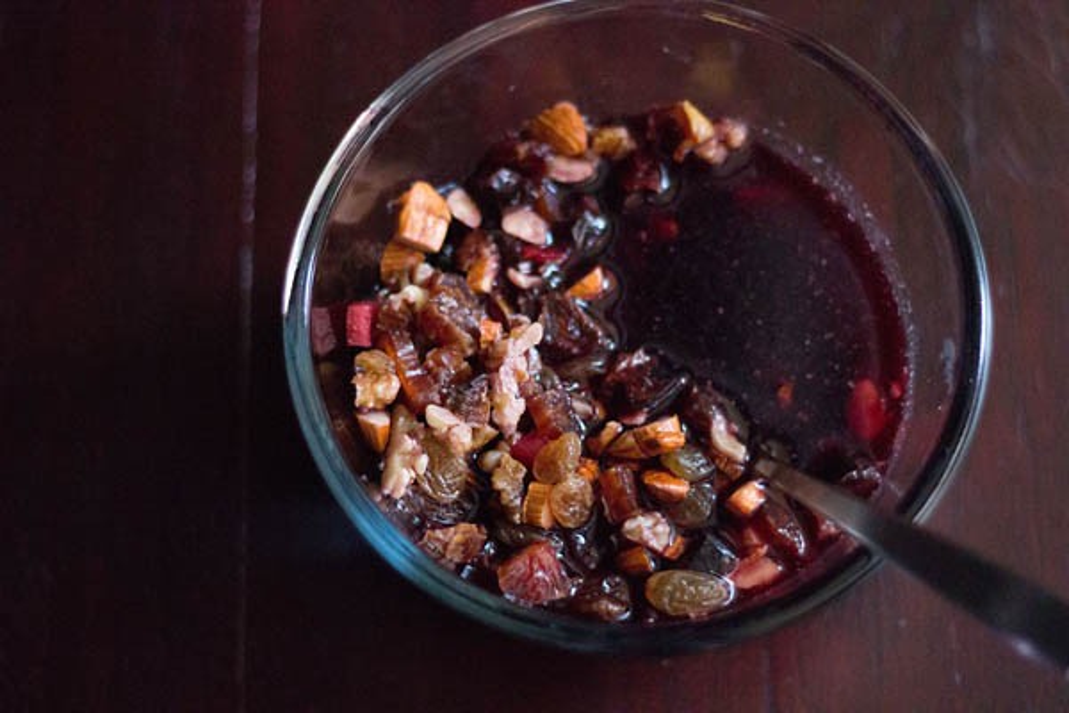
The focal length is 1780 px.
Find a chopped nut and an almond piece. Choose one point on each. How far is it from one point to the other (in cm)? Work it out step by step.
Chopped nut: pixel (401, 455), depth ~ 33.9 cm
Almond piece: pixel (649, 439), depth ~ 34.1 cm
Offset in the image plane ~ 4.7 cm
Depth offset = 34.1 - 33.9 = 0.2 cm
Distance = sqrt(offset in the image plane**2 + depth offset**2) = sqrt(4.7**2 + 0.2**2) = 4.7 cm
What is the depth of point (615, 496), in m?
0.34
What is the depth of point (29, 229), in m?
0.38
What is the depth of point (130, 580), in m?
0.36
